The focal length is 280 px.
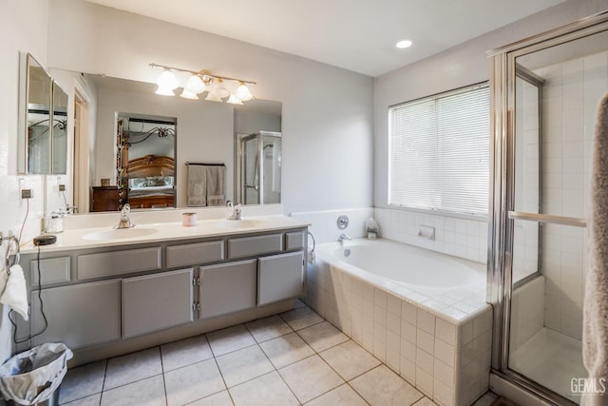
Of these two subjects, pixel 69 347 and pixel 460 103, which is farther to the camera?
pixel 460 103

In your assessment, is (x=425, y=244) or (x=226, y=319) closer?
(x=226, y=319)

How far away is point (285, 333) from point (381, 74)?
2999 millimetres

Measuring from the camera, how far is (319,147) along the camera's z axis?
3.08 metres

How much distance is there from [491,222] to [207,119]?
7.62ft

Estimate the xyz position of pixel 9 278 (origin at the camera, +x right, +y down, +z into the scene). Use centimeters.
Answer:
(-136, 35, 129)

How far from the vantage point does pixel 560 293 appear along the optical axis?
6.31 ft

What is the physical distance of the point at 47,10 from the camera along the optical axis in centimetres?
194

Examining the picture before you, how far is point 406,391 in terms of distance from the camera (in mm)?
1663

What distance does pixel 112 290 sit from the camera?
5.67 feet

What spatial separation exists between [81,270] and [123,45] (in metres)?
1.70

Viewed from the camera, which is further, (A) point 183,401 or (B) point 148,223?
(B) point 148,223

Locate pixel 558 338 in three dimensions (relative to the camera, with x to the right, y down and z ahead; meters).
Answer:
(1.65, 0.88, 1.82)

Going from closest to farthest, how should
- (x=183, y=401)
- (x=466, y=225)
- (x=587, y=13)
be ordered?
(x=183, y=401) < (x=587, y=13) < (x=466, y=225)

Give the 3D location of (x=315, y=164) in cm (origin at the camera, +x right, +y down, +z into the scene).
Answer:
(13, -43, 307)

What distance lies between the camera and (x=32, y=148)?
1626 mm

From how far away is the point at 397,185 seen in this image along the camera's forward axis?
328cm

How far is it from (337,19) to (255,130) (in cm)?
117

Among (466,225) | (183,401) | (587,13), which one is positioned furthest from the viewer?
(466,225)

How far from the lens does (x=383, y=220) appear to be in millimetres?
3402

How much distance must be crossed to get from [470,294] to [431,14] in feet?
6.79

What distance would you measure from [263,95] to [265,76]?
190mm

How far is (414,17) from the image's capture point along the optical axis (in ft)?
7.18
